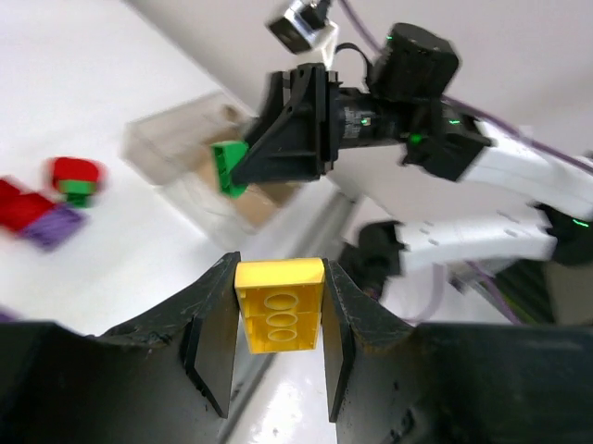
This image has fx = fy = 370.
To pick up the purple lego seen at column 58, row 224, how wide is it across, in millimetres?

36 mm.

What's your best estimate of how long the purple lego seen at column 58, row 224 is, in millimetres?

56 mm.

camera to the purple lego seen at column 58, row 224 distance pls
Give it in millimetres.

416 mm.

